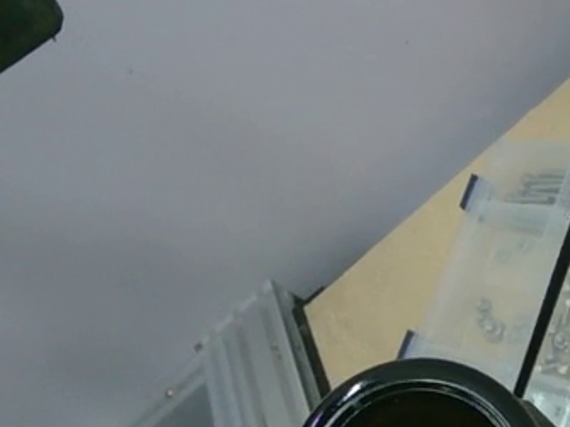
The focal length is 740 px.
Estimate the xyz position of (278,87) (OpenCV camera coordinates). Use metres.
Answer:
(-0.002, -0.091, 0.551)

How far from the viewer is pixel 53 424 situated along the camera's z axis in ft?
2.371

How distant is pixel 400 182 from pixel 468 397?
1.787 feet

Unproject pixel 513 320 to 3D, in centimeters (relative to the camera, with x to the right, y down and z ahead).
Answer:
(14.7, 7.0, 46.0)

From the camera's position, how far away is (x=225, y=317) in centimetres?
68.3

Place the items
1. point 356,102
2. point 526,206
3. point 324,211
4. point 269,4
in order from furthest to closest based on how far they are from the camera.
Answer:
point 324,211 → point 356,102 → point 269,4 → point 526,206

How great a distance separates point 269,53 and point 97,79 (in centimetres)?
11.3

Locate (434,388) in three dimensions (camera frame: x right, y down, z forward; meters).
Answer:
(0.018, 0.021, 0.087)

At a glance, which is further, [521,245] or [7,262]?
[7,262]

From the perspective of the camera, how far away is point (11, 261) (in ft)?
1.977

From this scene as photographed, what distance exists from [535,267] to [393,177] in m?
0.186

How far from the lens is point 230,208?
611 millimetres

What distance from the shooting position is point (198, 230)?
617 mm

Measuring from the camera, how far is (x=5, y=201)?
1.869 feet

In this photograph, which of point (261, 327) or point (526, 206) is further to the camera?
point (261, 327)

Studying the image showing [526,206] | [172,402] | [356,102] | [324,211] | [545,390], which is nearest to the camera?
[545,390]

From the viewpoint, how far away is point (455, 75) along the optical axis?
0.569 metres

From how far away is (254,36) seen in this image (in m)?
0.524

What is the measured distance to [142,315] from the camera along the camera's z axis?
66.1cm

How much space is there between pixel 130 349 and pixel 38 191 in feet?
0.591

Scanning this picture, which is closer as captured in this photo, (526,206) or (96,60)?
(526,206)

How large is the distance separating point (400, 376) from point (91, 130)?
1.596 feet

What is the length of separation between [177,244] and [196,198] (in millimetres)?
47
